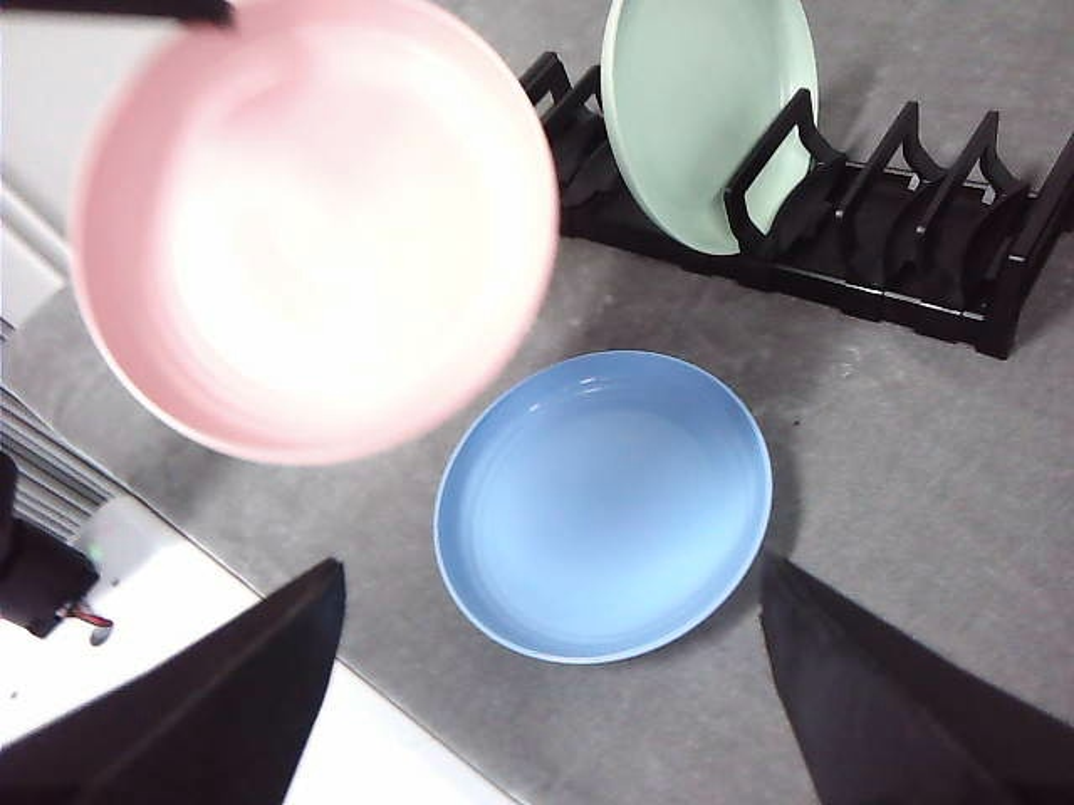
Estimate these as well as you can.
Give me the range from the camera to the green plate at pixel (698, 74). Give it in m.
Depth: 0.487 m.
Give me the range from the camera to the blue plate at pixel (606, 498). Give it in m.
Depth: 0.447 m.
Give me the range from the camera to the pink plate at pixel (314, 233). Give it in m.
Depth: 0.336 m.
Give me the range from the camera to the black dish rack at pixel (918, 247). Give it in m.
Depth: 0.407 m.
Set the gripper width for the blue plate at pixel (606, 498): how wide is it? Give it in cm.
Something like 19.4 cm.
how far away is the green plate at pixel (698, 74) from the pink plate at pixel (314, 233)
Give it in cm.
Looks like 28.4 cm.
